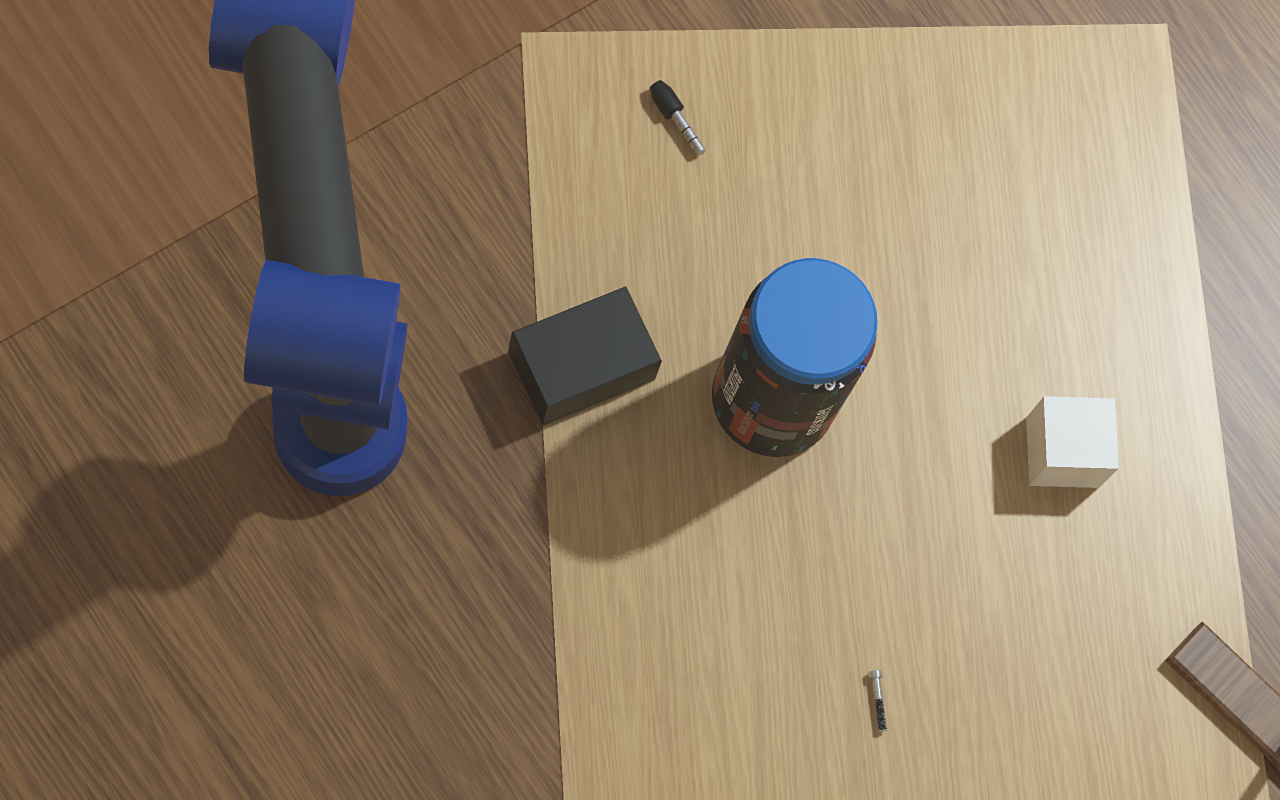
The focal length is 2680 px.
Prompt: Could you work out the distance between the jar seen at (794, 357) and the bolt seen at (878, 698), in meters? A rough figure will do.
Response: Roughly 0.2 m in a straight line.

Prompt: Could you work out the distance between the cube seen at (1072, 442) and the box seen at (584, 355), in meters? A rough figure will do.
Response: Roughly 0.3 m in a straight line.

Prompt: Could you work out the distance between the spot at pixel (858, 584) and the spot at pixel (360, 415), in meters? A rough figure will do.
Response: Roughly 0.3 m in a straight line.

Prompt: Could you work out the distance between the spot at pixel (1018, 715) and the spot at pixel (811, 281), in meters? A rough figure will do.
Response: Roughly 0.3 m in a straight line.

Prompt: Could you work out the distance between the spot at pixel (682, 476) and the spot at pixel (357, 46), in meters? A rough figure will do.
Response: Roughly 1.2 m in a straight line.

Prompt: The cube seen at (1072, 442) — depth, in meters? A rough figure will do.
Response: Looks like 1.5 m.

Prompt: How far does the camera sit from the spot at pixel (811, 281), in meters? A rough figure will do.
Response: Approximately 1.4 m.

